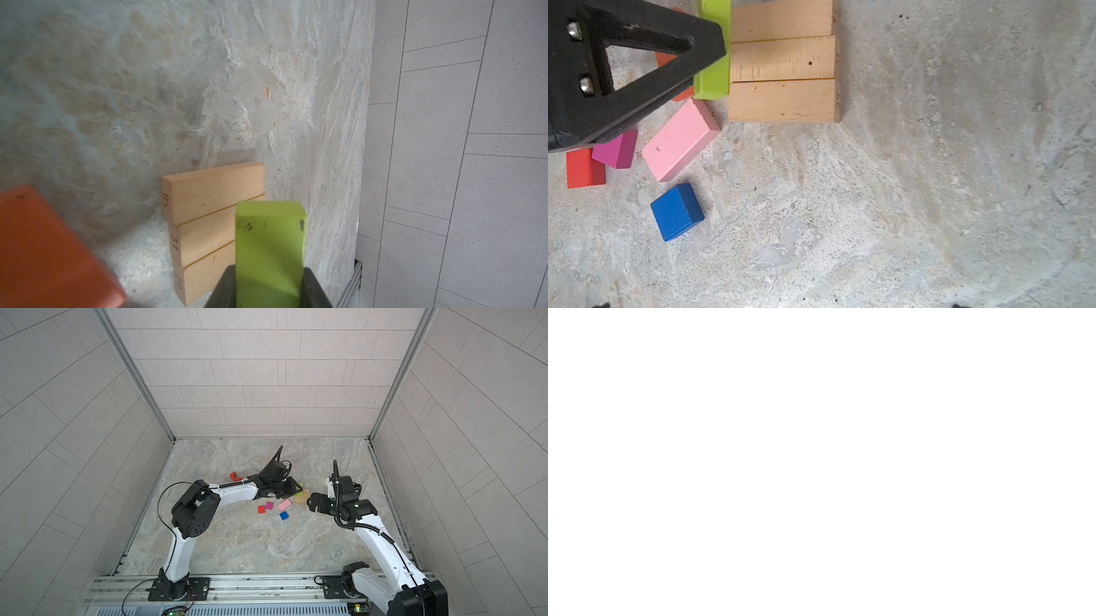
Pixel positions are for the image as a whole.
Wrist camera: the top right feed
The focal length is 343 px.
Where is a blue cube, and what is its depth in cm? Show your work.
Pixel: (676, 210)
Edges: (656, 220), (698, 201)
Apparent size = √((698 - 656)² + (220 - 201)²) = 46 px
Physical size ≈ 3.4 cm
Distance = focal length · physical size / apparent size = 343 · 3.4 / 46 = 25.4 cm
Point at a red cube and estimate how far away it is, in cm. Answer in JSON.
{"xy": [583, 170], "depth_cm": 29.0}
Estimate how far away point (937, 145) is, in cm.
19.7
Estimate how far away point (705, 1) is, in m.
0.172
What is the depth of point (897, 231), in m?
0.203
